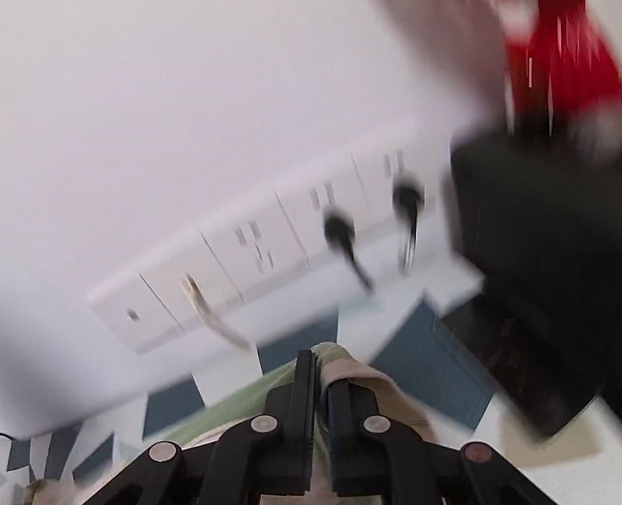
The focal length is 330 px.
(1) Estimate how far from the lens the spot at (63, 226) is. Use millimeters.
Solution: 264 millimeters
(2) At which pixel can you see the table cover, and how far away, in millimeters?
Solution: (431, 348), 264 millimeters
